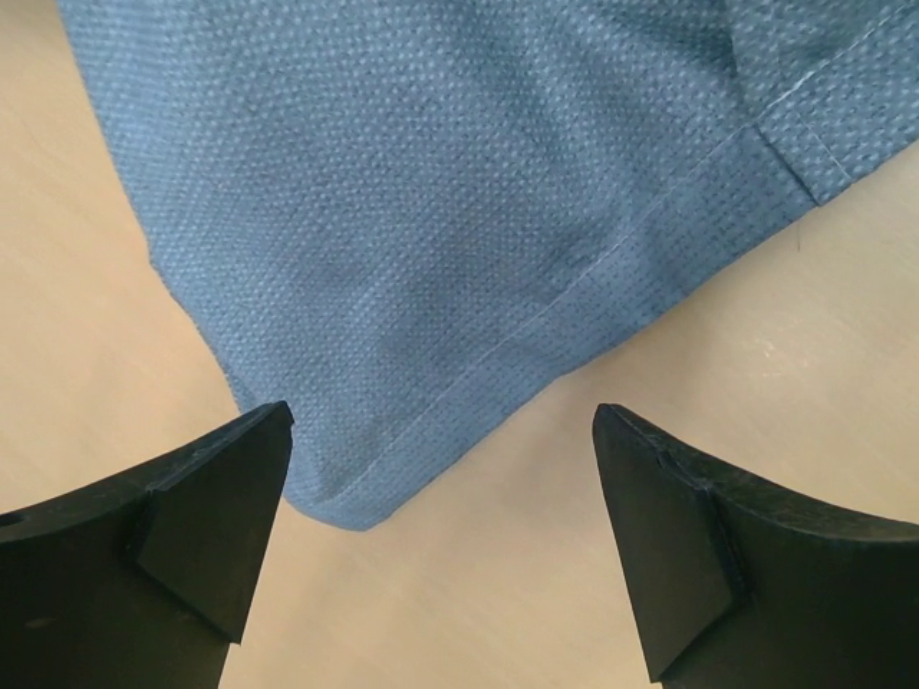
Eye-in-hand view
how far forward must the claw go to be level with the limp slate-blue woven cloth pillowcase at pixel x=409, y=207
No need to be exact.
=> 4cm
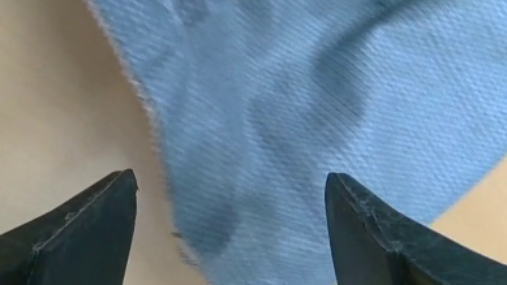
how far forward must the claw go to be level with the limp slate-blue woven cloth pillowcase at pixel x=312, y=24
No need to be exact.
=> 7cm
